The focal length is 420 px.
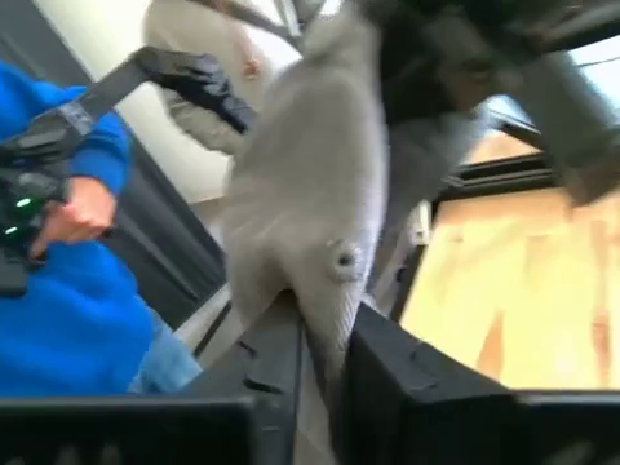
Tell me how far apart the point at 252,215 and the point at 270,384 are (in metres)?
0.058

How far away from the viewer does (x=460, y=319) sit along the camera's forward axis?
21.52 inches

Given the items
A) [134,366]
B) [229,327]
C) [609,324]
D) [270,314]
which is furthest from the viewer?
[229,327]

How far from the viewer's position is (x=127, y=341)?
0.709 m

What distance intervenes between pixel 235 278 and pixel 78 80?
215.2 centimetres

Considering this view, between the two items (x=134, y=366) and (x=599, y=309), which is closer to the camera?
(x=599, y=309)

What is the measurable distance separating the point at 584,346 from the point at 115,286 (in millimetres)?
677

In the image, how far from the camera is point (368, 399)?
0.075 meters

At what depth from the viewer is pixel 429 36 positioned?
0.164 meters

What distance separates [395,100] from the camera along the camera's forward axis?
17.0 cm

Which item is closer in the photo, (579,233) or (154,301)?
(579,233)

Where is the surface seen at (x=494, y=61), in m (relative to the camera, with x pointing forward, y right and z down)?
(0.163, 0.069, -0.065)

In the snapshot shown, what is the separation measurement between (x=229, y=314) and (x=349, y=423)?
2.314m

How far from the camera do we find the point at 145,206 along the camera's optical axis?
213.4 centimetres

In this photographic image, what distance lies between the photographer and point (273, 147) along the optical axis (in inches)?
4.51

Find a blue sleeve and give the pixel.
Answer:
(102, 153)

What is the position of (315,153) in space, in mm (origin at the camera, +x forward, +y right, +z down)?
(105, 1, -20)

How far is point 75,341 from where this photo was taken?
0.646m
